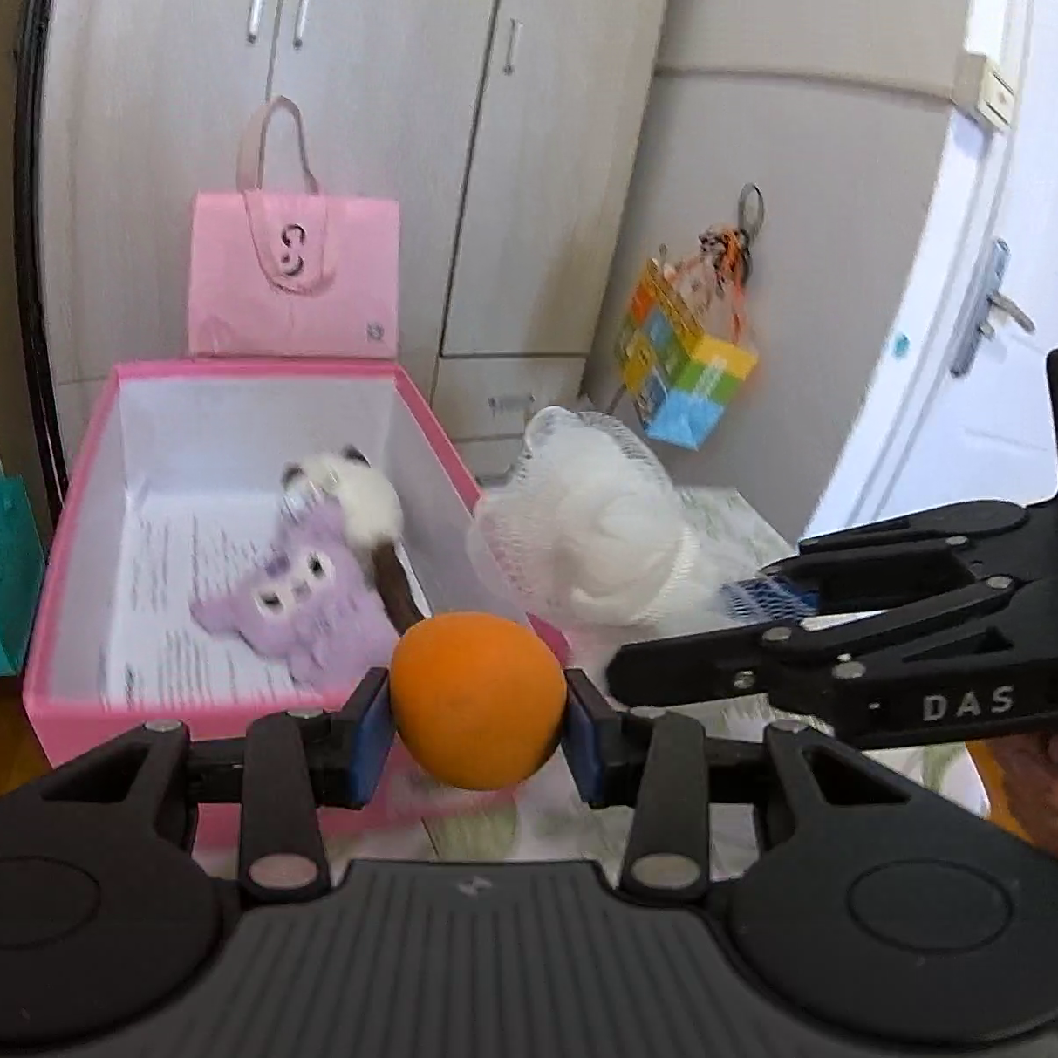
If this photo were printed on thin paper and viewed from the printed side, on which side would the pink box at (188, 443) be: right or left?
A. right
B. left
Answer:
B. left
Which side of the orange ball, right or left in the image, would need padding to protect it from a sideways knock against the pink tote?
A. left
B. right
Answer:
A. left
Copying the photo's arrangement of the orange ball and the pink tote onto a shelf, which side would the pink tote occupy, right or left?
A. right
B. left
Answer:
B. left
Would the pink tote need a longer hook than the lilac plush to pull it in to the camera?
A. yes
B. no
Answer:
A. yes
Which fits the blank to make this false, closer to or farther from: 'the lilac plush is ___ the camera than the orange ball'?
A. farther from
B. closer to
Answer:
B. closer to
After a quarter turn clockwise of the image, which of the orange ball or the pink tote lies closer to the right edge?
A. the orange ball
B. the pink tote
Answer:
B. the pink tote
